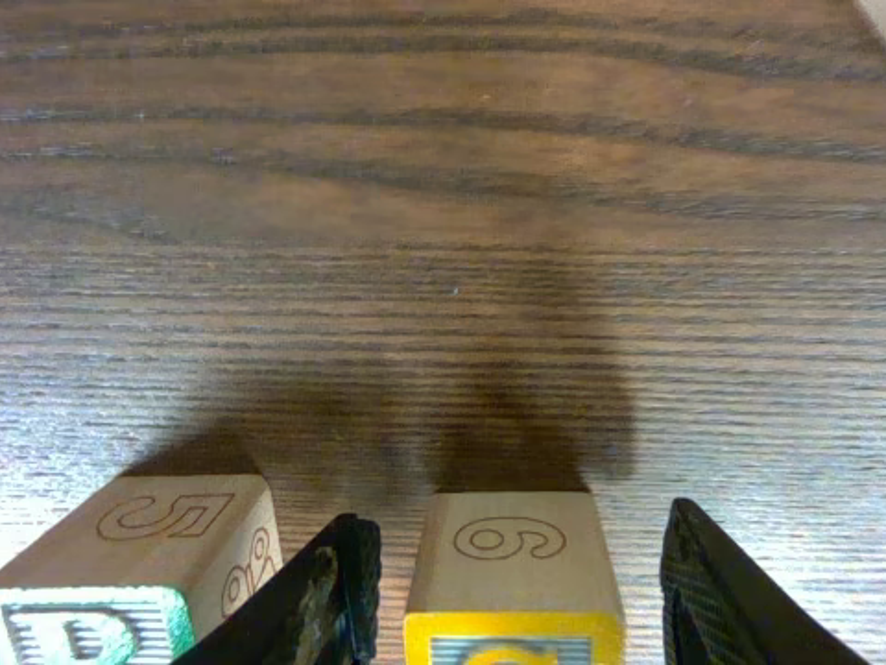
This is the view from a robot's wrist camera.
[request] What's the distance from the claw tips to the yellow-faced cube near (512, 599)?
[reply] 1.6 centimeters
